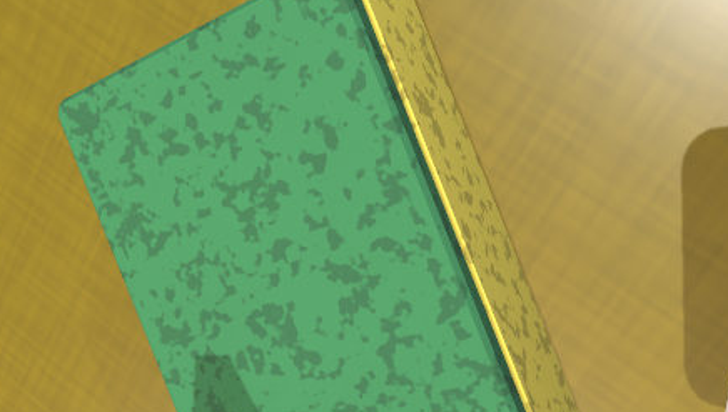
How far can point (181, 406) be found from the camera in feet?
0.69

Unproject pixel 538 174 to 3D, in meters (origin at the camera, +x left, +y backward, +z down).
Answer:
(-0.035, -0.213, -0.006)

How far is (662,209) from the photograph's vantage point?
205mm

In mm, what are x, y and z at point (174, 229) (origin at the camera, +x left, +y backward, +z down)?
(37, -205, 5)

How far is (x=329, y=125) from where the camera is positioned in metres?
0.19

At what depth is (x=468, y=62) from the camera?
21.5cm

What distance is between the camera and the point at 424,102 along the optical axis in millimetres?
199

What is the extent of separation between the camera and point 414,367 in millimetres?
190

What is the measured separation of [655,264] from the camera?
0.678ft

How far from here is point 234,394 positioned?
0.674 feet
